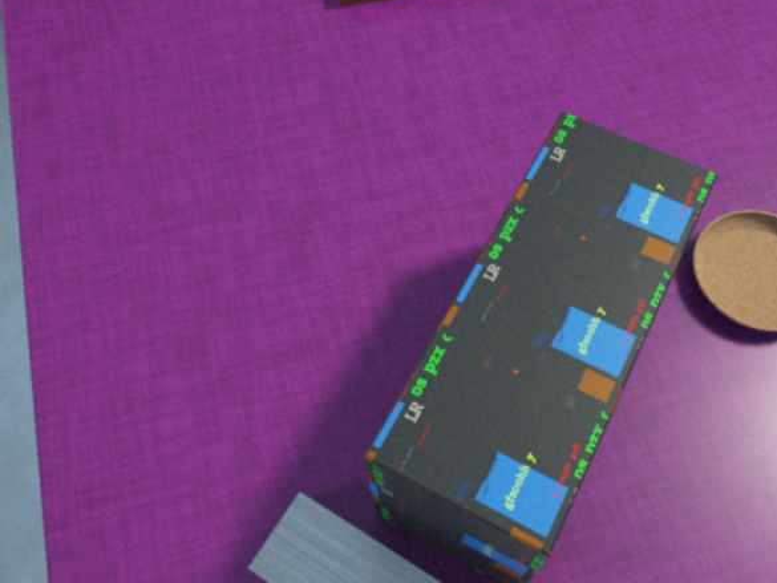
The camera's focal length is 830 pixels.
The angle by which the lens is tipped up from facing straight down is 27°.
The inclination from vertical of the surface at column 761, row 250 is 90°.
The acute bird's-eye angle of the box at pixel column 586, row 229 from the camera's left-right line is 61°.
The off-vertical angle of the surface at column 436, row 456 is 90°.
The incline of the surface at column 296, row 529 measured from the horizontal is 0°.
